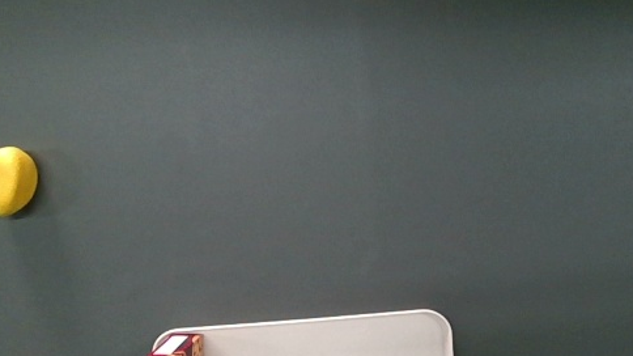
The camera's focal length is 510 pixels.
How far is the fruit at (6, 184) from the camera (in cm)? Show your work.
Real size ≈ 8.2 cm
Edge pixels: (6, 147), (6, 216)
Size in pixels = 216 - 147 = 69 px
Distance = focal length · real size / size in pixels = 510 · 8.2 / 69 = 60.6 cm
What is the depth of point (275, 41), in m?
0.599
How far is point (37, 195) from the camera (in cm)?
62.5
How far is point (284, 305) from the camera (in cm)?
63.7
